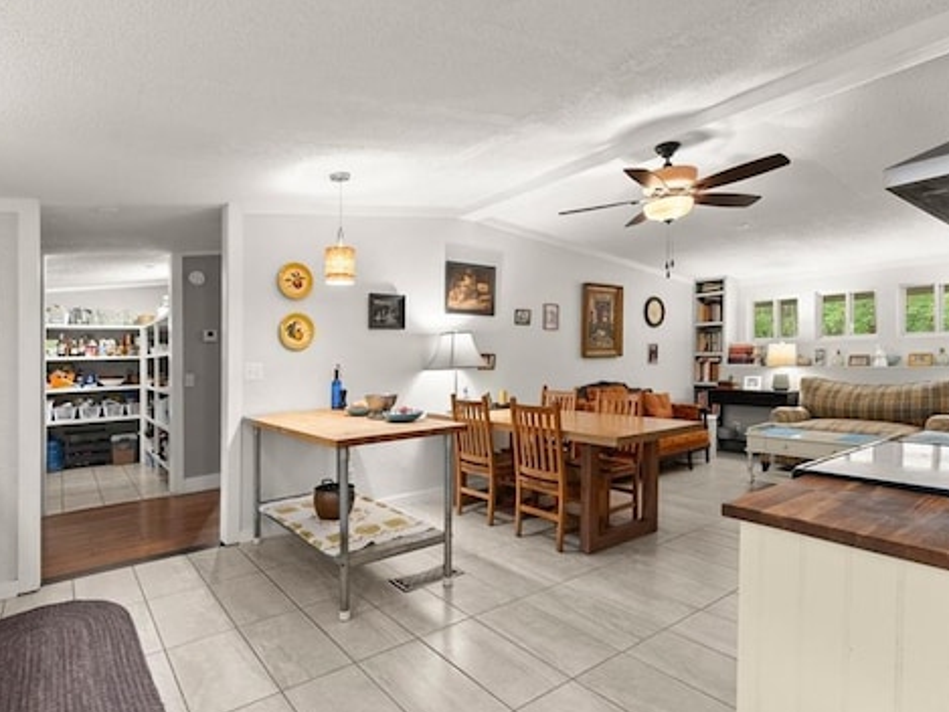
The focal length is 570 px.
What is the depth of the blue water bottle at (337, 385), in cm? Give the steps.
Endpoints: (338, 365), (337, 410)
Physical size ≈ 31.9 cm
Apparent size = √((338 - 337)² + (410 - 365)²) = 45 px
Depth = focal length · physical size / apparent size = 570 · 31.9 / 45 = 404.1 cm
